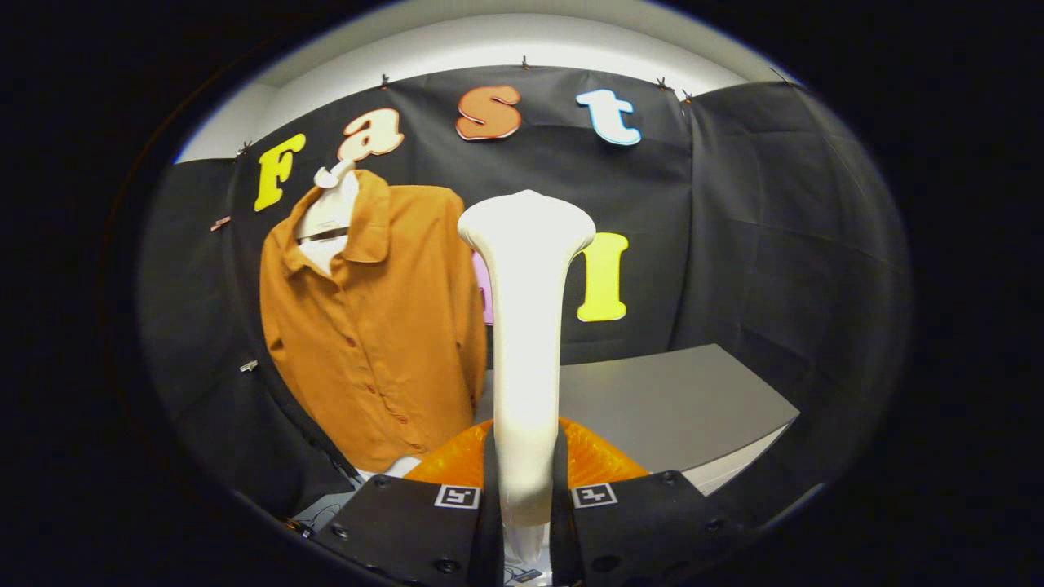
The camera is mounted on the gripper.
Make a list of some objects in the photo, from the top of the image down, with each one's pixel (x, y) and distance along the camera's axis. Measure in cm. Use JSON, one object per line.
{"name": "yellow letter", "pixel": [375, 132], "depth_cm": 55.5}
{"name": "black curtain", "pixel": [640, 192], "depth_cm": 70.7}
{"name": "yellow letter", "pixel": [602, 302], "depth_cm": 81.9}
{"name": "orange button-up shirt", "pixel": [385, 350], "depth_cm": 35.3}

